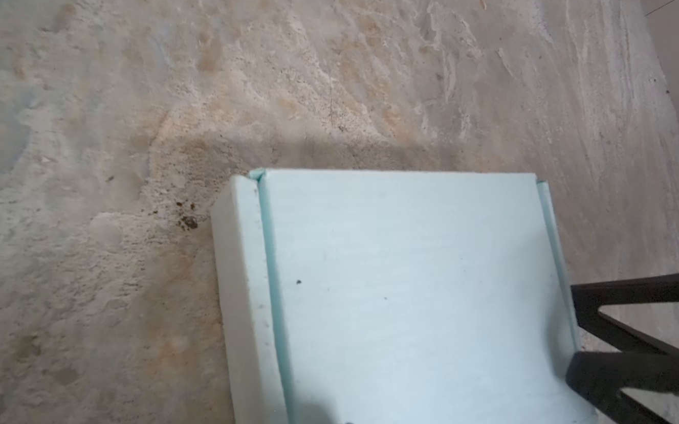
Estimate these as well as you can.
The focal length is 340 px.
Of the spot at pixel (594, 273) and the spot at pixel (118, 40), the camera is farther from the spot at pixel (594, 273).
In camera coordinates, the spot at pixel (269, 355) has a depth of 3.4 inches.
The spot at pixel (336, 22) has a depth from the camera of 7.6 inches.
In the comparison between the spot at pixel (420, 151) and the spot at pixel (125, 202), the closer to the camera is the spot at pixel (125, 202).
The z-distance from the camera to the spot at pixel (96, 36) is 4.6 inches.
